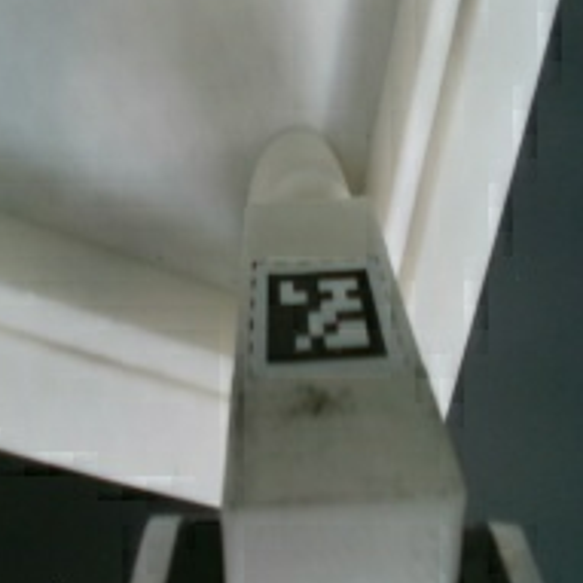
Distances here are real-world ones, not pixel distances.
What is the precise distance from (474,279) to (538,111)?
0.047 m

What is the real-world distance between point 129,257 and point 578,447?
0.571 ft

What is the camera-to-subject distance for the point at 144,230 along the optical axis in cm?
15.3

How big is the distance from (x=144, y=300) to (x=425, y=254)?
0.081 m

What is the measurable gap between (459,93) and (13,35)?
12.2 cm

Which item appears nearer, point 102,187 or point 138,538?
point 102,187

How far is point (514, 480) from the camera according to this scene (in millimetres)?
192

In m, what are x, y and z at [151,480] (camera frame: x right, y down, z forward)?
(-0.041, 0.031, 0.143)

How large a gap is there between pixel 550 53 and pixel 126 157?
0.134 meters

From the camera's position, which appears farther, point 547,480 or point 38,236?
point 547,480

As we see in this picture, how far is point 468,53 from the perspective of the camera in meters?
0.123

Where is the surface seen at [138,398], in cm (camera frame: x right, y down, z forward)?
(-4.3, 1.7, 13.6)

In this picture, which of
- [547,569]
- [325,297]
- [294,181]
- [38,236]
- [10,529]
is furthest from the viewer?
[547,569]

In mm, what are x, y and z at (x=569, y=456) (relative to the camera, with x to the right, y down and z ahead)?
(111, 37, 191)

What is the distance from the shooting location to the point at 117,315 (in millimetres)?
132

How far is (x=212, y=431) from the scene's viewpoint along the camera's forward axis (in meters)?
0.140

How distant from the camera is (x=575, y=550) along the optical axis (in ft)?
0.666

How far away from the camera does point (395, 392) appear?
0.236 ft

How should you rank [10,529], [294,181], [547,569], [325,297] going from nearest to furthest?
[325,297]
[294,181]
[10,529]
[547,569]

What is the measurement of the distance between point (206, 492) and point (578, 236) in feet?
0.448

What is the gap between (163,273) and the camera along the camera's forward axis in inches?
6.04

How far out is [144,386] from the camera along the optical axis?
13.5 cm

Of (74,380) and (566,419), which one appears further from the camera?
(566,419)
